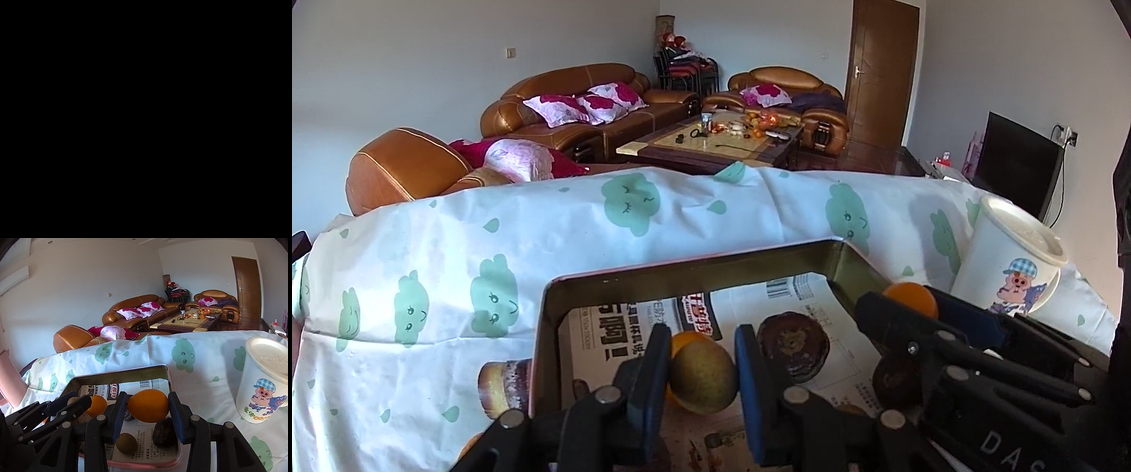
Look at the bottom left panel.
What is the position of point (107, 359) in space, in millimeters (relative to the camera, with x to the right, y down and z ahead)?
(-79, 10, 250)

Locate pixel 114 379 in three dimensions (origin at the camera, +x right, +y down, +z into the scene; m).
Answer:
(-0.056, 0.046, 0.220)

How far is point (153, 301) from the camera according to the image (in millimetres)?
3173

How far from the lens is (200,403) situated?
0.520 ft

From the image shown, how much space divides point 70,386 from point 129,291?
10.766ft

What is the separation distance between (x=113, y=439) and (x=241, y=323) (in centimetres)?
368.9

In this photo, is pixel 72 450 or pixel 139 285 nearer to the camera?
pixel 72 450

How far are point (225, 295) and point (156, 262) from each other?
2.636 metres

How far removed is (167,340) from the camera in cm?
23.7

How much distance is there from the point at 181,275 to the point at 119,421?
15.107ft

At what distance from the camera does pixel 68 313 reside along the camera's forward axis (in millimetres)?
1956

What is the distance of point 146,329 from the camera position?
2.246 metres

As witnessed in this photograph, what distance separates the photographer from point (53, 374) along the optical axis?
301 millimetres

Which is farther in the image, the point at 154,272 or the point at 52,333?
the point at 154,272

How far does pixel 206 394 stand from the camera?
17.0 cm

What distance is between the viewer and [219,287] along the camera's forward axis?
2.814 metres

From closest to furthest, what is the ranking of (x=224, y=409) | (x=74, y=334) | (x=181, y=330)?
(x=224, y=409), (x=74, y=334), (x=181, y=330)

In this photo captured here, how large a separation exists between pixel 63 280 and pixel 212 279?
4.090 metres

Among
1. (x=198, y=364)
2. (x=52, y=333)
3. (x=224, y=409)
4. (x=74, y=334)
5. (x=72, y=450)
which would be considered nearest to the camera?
(x=72, y=450)

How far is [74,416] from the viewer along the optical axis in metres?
0.101

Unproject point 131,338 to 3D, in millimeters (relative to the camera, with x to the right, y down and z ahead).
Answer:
(-160, -203, 1472)

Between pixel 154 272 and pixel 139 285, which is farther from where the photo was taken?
pixel 154 272

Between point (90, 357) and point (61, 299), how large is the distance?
7.893ft
